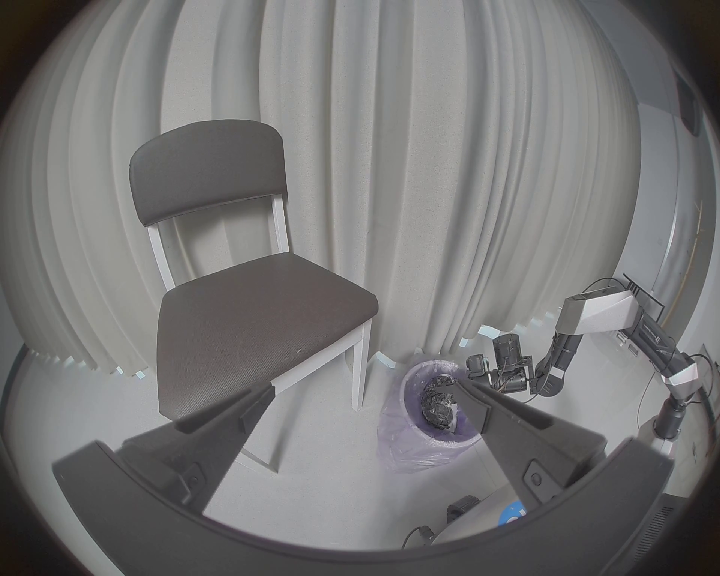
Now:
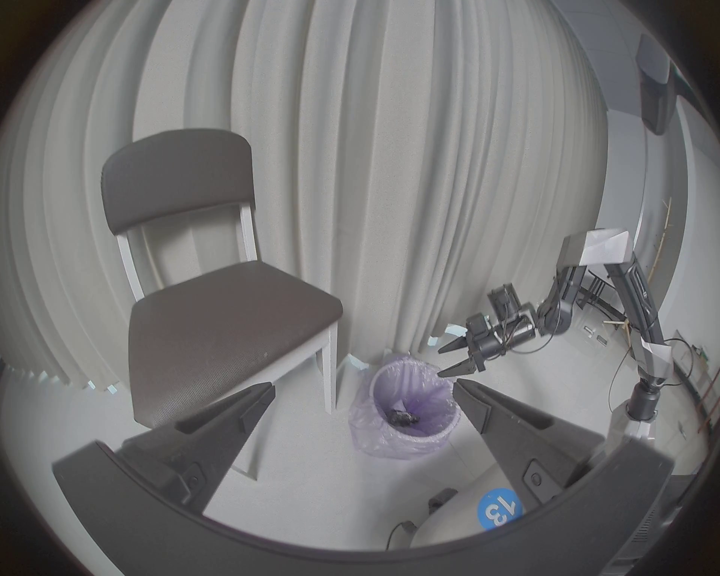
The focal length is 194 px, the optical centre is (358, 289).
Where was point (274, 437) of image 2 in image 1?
[298, 430]
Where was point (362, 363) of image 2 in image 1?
[390, 361]
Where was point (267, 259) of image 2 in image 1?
[300, 251]
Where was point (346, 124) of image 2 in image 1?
[381, 113]
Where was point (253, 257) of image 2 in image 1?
[285, 249]
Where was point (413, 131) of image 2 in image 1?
[451, 121]
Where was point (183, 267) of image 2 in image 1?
[215, 257]
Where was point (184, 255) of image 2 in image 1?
[216, 246]
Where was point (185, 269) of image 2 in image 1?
[217, 260]
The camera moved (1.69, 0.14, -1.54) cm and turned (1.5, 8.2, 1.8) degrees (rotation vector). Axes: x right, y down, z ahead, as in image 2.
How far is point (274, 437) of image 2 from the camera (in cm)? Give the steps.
Match in image 1: (298, 430)
Lens distortion: too large to triangulate
Depth by eye ≈ 47.8 cm
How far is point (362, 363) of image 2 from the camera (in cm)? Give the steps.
Match in image 1: (390, 361)
Lens distortion: small
With the camera's turn undone = (390, 361) rotated by (-1.5, -8.2, -1.8) degrees = (364, 365)
Shift in x = 364 − 362 = 2 px, too small to triangulate
Depth by eye ≈ 77.0 cm
